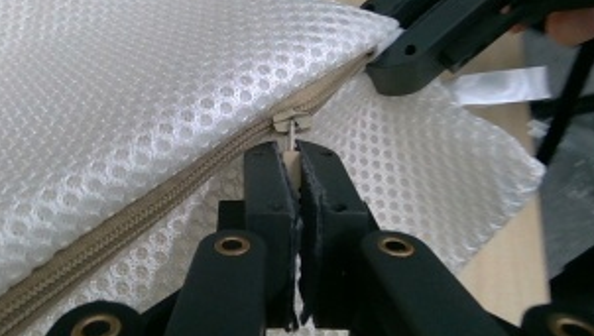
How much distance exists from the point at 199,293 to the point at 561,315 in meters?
0.050

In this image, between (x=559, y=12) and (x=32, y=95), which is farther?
(x=559, y=12)

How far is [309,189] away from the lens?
0.279 ft

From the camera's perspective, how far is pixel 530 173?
132mm

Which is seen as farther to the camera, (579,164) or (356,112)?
(579,164)

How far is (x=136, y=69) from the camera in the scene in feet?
0.392

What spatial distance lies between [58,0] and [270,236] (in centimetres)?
13.3

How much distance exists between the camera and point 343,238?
0.077 metres

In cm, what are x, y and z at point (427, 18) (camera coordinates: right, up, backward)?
(3.9, 4.5, -13.2)

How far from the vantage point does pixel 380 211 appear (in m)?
0.128

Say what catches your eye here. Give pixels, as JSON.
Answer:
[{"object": "beige zipper", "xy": [130, 232]}]

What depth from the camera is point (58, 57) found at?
11.9 centimetres

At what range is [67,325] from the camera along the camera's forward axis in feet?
0.188

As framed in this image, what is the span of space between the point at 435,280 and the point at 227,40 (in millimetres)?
90

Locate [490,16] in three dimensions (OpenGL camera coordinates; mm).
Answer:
(59, 46, -135)

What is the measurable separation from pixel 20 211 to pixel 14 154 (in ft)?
0.075

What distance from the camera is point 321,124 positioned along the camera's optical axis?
0.404ft

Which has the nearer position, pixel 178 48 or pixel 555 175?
pixel 178 48
